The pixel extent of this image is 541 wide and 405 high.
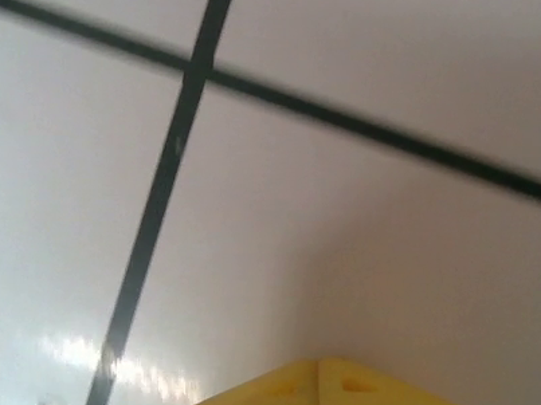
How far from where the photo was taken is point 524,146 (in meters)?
0.08

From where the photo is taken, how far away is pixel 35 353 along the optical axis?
104mm

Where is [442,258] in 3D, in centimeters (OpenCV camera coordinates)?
(2.9, 0.9, 8.8)

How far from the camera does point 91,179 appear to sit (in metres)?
0.10

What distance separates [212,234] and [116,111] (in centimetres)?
2.7

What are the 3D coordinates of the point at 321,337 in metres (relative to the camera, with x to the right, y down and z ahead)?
(0.009, 0.024, 0.094)

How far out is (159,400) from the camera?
101 millimetres

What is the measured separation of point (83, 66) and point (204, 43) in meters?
0.02

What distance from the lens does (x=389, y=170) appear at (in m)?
0.09

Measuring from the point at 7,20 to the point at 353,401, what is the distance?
8.6 cm

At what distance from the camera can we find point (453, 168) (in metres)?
0.09

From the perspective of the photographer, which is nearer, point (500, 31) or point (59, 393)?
point (500, 31)

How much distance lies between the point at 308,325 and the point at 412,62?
48 mm

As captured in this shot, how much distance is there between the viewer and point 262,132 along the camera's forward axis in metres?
0.09

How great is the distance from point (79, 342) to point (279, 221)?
0.04 metres

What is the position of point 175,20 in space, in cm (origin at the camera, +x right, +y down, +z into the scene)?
(-1.6, -3.1, 9.0)

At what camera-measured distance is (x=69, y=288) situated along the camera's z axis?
0.10 metres

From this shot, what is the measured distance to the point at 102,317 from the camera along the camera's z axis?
3.96 inches
